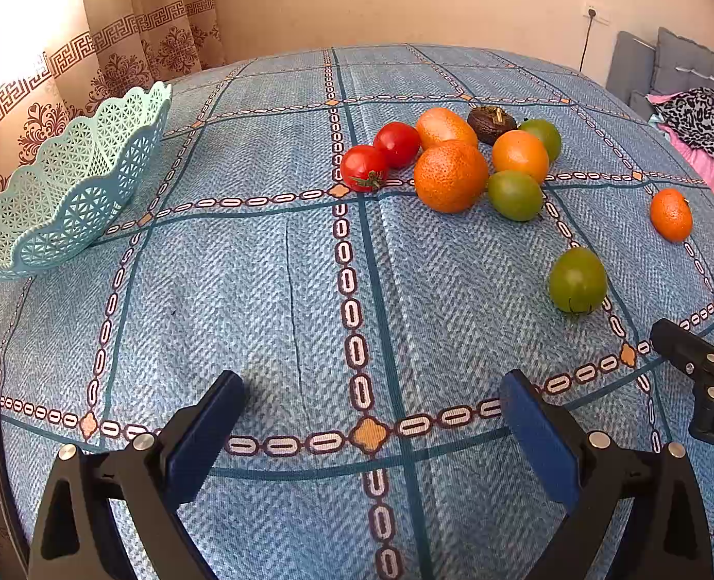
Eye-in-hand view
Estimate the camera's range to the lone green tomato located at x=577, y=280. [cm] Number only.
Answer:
10.7
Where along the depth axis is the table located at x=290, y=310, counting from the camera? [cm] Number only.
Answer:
13.1
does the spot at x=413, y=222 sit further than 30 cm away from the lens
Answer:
No
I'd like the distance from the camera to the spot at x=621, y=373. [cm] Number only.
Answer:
10.3
